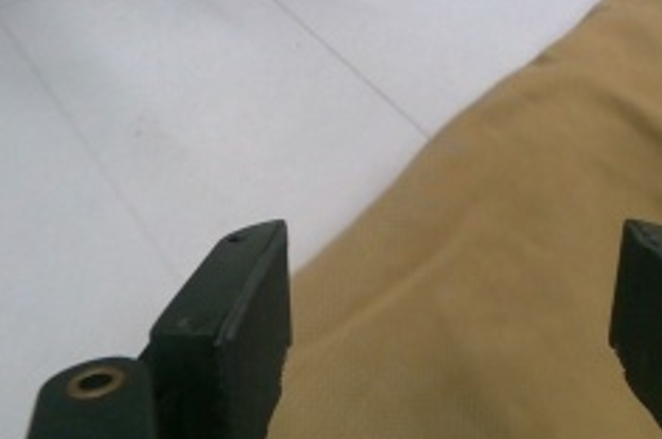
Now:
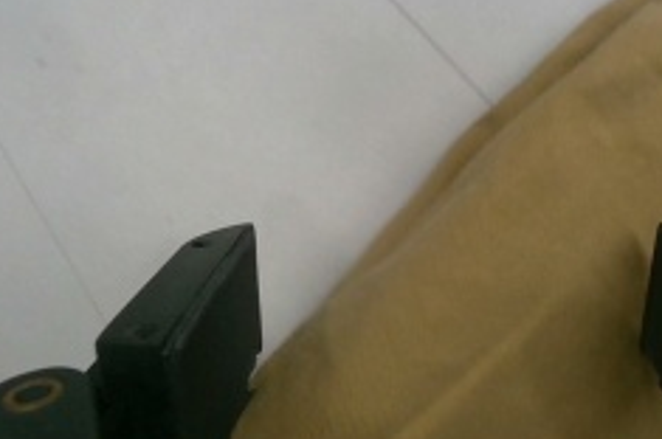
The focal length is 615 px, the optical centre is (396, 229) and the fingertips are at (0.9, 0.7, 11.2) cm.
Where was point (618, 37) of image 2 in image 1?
[506, 83]
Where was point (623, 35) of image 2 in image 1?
[510, 82]
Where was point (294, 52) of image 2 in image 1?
[304, 118]
